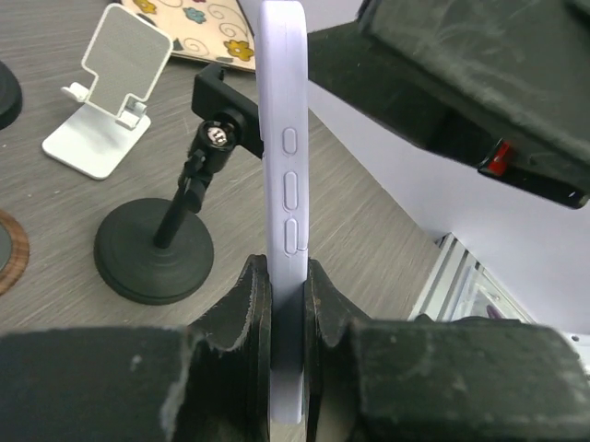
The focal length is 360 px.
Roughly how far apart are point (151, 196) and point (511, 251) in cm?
56.4

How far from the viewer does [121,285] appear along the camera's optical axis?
1.032 ft

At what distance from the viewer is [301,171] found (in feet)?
0.33

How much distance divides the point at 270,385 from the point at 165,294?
23.8 centimetres

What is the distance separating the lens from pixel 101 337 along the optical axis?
1.31 inches

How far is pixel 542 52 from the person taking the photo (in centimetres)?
6.6

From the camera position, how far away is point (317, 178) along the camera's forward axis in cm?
54.0

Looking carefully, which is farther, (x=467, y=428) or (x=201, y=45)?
(x=201, y=45)

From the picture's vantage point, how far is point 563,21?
66 mm

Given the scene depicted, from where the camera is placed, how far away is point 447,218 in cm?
63.5

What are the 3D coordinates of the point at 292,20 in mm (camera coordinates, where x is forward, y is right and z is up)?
(88, -1, 50)

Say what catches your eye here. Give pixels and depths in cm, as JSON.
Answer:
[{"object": "white folding stand", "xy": [106, 102], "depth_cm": 34.7}, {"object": "black phone stand", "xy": [152, 253], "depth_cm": 33.6}, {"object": "lavender-cased phone", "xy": [284, 184], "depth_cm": 10.1}]

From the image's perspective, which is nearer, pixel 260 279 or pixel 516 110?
pixel 516 110

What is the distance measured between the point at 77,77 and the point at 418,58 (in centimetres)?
46.2

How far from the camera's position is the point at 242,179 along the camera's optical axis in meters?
0.46

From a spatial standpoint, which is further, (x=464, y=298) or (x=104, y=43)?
(x=464, y=298)

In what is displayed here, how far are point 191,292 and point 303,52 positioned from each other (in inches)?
11.76

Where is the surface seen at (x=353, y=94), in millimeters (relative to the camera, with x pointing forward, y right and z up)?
(153, 24, 54)
